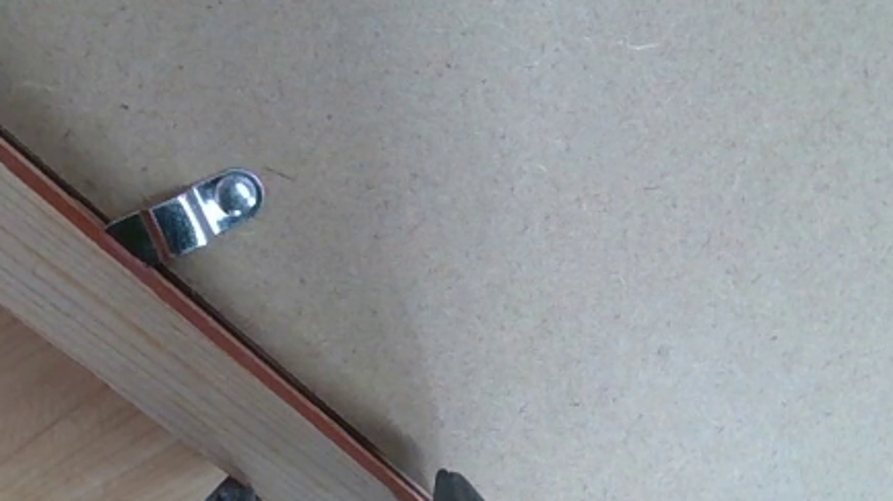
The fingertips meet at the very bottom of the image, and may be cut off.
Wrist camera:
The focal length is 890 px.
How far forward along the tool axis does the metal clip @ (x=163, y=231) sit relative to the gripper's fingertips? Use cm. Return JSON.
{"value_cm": 1.7}
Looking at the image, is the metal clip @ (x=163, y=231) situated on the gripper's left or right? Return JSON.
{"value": "left"}
